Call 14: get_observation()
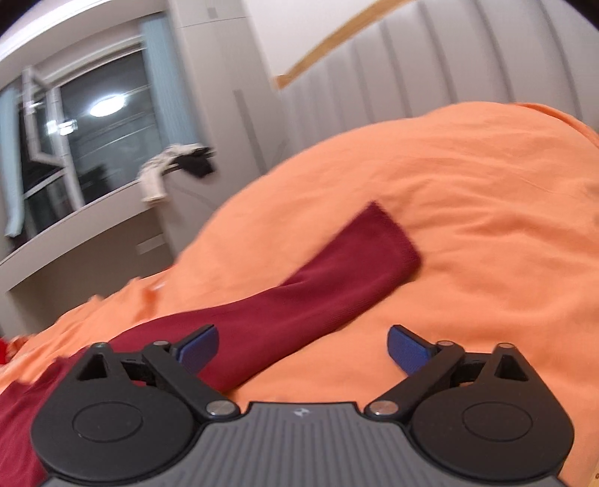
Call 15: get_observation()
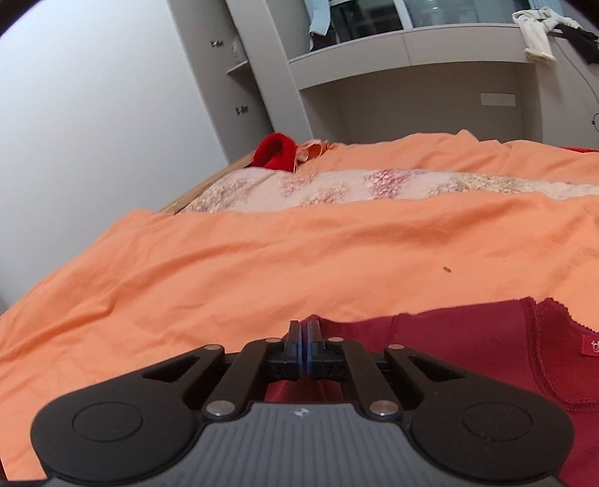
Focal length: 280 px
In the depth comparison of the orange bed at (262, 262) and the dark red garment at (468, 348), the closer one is the dark red garment.
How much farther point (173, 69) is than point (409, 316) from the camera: 1.1 meters.
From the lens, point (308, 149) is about 1.0 meters away.
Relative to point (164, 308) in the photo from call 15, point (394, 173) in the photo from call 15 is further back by 0.2 meters.
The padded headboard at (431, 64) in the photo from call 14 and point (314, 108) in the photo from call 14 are 0.6 meters apart.
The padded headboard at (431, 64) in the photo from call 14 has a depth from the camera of 0.5 meters.
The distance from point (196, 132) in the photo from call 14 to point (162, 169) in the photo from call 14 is 0.6 meters.
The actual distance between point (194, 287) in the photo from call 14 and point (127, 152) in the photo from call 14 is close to 2.5 meters.
